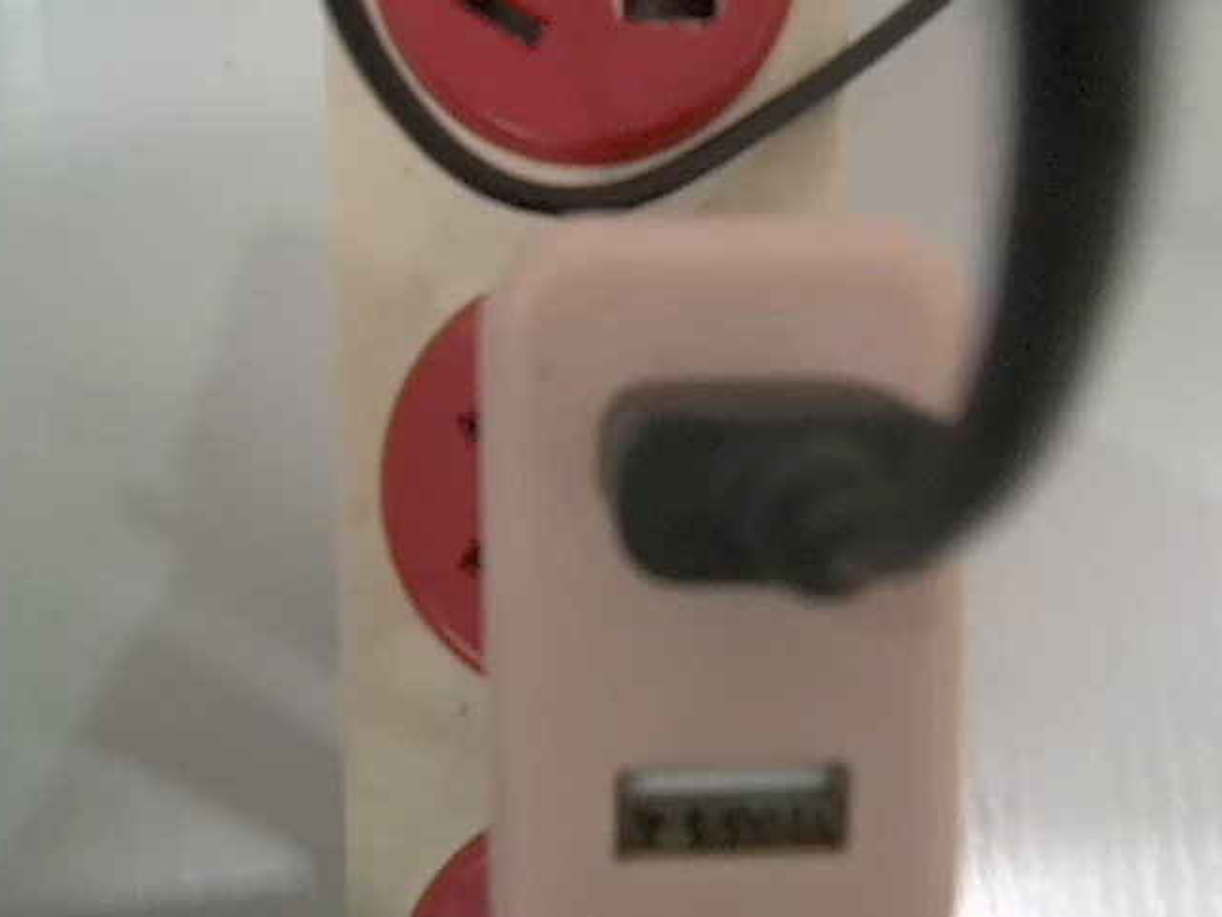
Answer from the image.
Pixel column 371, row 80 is 1.7 inches above the work surface.
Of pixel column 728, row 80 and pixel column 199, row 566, pixel column 199, row 566 is lower.
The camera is 5.4 inches above the work surface.
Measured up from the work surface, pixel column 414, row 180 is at 1.6 inches.
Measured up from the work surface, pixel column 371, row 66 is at 1.7 inches.
